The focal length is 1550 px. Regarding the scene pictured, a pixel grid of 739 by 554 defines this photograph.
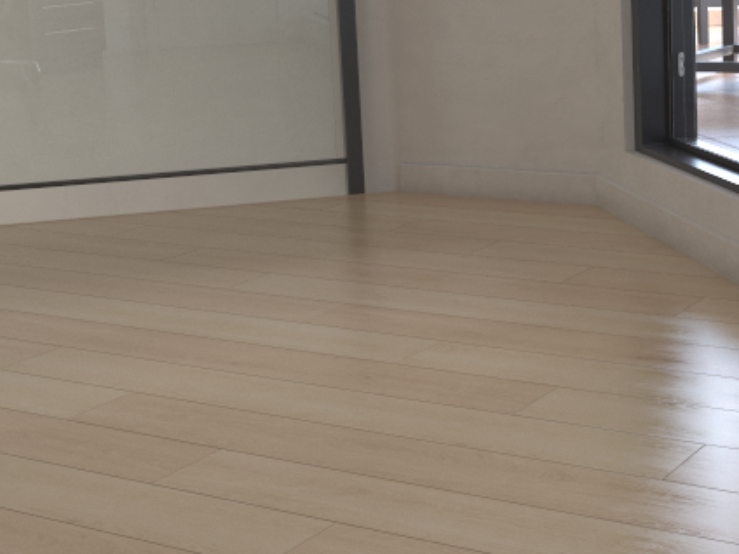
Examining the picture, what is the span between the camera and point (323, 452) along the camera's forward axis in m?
2.70

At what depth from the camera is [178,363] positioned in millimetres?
3275

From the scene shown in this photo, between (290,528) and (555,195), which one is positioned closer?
(290,528)

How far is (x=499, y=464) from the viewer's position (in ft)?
8.47

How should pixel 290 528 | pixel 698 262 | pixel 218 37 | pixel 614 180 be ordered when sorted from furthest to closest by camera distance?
1. pixel 218 37
2. pixel 614 180
3. pixel 698 262
4. pixel 290 528

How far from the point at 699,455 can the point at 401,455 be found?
1.64ft

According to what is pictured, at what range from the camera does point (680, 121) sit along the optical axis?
14.2 feet

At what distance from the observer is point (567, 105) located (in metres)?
4.64

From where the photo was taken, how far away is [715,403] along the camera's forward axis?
2.81 metres

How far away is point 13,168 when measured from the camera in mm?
4854

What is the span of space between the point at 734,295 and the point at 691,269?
0.91ft

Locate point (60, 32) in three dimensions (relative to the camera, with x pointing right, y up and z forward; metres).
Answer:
(-0.95, 0.75, 4.79)

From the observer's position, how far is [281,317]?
3579 millimetres

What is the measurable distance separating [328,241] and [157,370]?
1.21 m

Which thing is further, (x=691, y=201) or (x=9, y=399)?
(x=691, y=201)

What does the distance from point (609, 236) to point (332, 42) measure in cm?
135

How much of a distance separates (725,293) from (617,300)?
0.25 meters

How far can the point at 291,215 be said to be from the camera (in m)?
4.76

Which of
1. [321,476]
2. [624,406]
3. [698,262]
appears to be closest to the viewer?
[321,476]

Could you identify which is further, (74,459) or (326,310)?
(326,310)

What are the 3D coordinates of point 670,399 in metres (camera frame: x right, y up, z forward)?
(0.55, -0.23, 2.84)

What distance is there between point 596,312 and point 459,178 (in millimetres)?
1517

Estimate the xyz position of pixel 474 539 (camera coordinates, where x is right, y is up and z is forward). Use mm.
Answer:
(156, -381, 2293)
